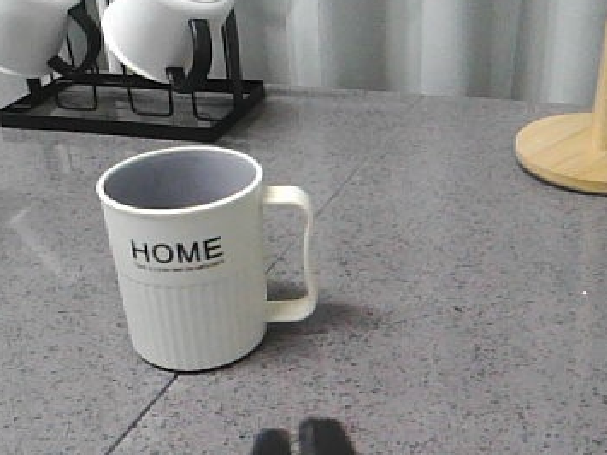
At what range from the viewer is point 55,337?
0.471 meters

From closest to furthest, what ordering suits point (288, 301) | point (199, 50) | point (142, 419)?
point (142, 419) → point (288, 301) → point (199, 50)

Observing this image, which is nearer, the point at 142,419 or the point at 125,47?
the point at 142,419

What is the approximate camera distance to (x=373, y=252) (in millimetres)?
542

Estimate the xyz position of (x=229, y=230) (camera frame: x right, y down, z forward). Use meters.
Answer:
(-0.035, 0.001, 0.403)

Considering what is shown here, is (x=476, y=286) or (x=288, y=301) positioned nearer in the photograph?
(x=288, y=301)

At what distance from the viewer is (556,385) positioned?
1.362 feet

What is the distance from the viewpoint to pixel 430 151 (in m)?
0.687

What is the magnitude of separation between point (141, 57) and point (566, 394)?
437 millimetres

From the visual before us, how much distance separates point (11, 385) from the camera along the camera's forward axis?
0.434 metres

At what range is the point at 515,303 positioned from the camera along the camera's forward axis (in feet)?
1.583

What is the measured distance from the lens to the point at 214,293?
415 millimetres

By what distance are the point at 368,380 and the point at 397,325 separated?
5.2 cm

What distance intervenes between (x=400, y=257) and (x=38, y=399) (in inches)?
9.28

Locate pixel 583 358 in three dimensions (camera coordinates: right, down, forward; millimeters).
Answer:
(143, 67, 434)

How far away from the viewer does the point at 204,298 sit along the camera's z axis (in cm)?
41.4

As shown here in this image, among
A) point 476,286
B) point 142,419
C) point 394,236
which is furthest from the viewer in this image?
point 394,236

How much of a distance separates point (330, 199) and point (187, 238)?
0.763 feet

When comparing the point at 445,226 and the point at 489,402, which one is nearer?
the point at 489,402

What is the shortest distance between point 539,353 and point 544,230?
13.8 centimetres

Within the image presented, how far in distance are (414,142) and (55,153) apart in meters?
0.305

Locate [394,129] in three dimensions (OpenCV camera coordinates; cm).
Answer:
(7.8, -8.5, 73.2)

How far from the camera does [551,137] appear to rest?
66.3 cm
